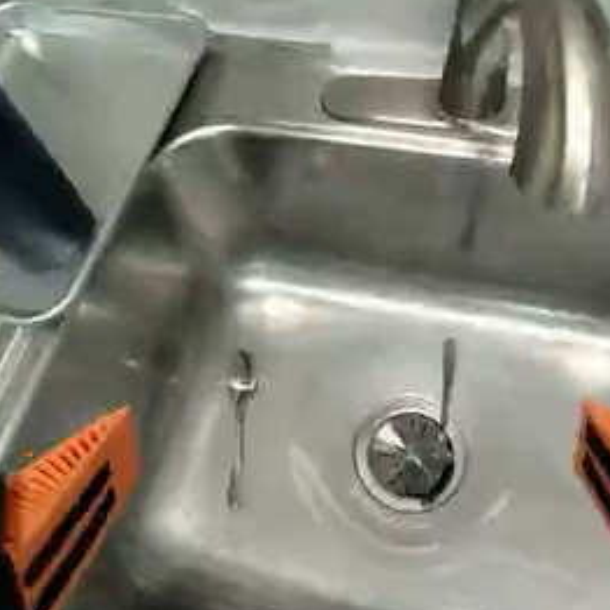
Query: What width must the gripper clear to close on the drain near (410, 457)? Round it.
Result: 10 centimetres
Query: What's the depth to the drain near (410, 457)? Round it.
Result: 57 centimetres
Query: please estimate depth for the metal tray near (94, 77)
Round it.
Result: 53 centimetres
